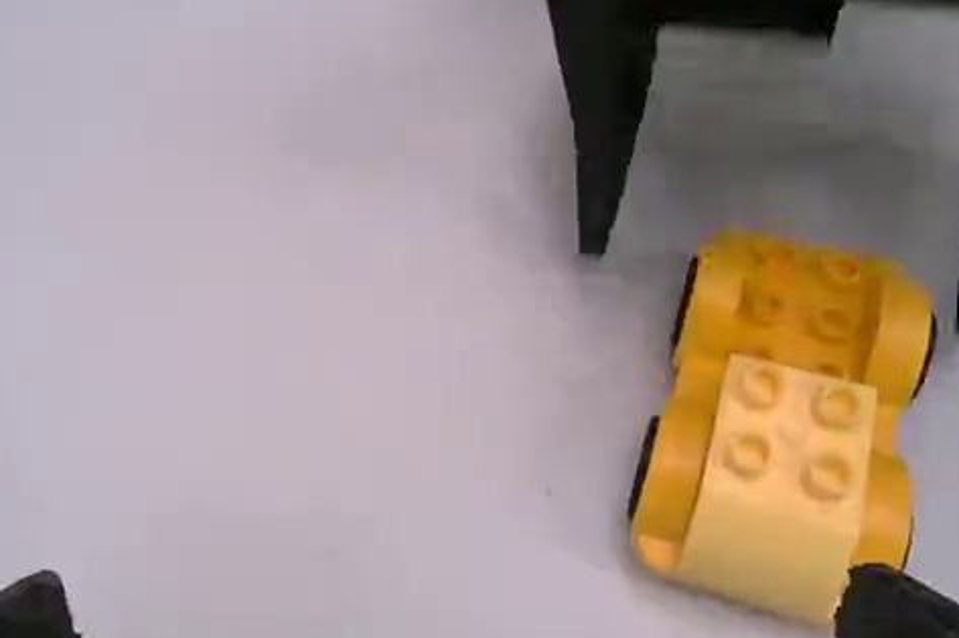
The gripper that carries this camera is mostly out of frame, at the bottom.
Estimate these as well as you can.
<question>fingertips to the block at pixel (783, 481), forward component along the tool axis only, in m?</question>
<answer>0.06</answer>
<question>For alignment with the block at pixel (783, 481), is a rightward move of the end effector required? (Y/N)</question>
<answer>Y</answer>
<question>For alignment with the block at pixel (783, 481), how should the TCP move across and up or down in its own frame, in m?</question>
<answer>right: 0.07; down: 0.03</answer>
